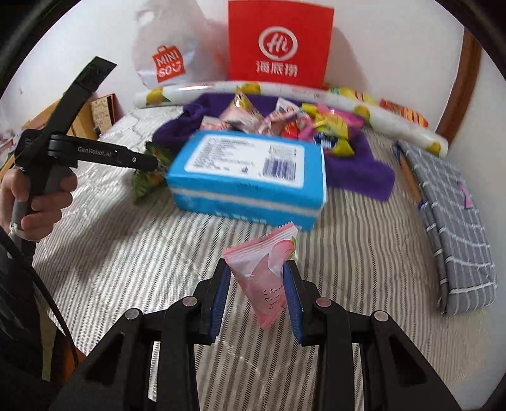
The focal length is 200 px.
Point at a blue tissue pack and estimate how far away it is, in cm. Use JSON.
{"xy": [232, 174], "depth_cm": 17.4}
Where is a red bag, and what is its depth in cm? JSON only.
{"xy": [262, 47], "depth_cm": 31.4}
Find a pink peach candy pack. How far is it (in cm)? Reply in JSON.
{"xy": [255, 263], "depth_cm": 11.7}
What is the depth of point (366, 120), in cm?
34.7
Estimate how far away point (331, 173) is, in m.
0.239
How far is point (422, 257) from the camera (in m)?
0.189
